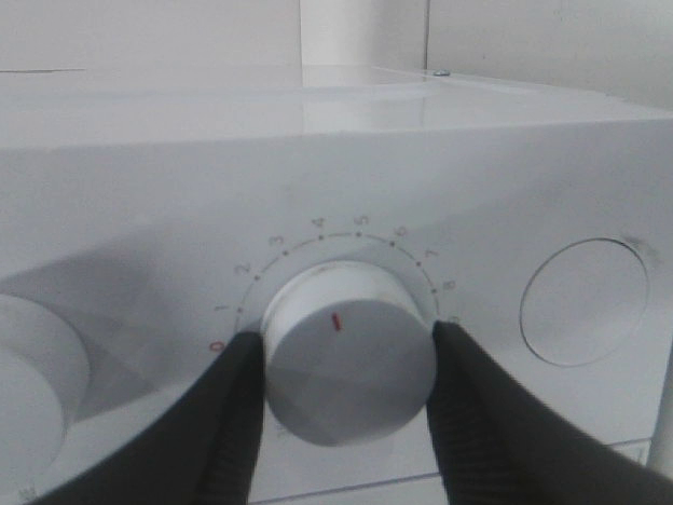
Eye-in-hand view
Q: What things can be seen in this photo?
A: Two white knobs, a flat round button, a pale panel with a numbered dial, and two dark gripper fingers.
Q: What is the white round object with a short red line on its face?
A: It is a control knob.
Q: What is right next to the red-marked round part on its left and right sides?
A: The dark gripper fingers
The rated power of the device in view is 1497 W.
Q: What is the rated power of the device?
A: 1497 W
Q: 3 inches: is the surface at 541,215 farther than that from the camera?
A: Yes.
